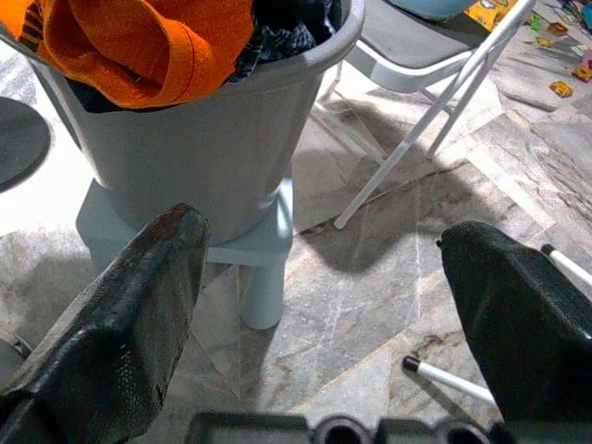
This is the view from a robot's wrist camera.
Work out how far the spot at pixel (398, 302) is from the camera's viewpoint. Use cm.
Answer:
82.7
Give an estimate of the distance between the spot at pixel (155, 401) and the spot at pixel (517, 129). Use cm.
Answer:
142.0
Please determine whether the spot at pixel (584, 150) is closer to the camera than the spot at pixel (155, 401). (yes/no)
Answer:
no
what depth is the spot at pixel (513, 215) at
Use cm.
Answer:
102.2
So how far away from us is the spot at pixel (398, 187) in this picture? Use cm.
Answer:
100.2
